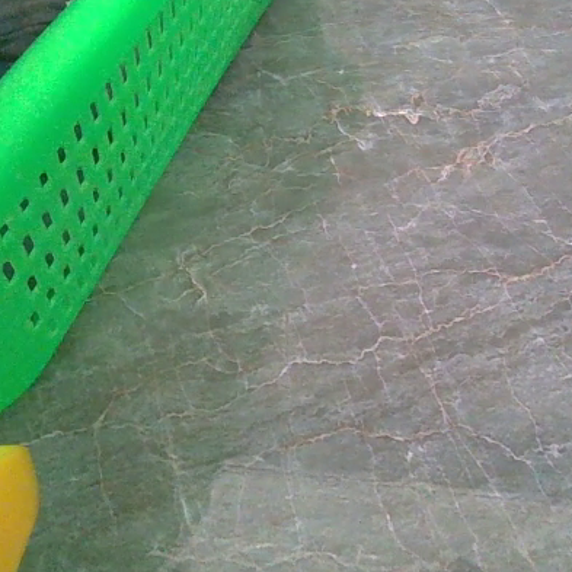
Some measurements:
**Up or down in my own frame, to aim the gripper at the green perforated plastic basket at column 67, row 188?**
up

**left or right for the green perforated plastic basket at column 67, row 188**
left

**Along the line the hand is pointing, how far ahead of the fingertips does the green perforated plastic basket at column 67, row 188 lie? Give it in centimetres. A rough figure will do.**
6

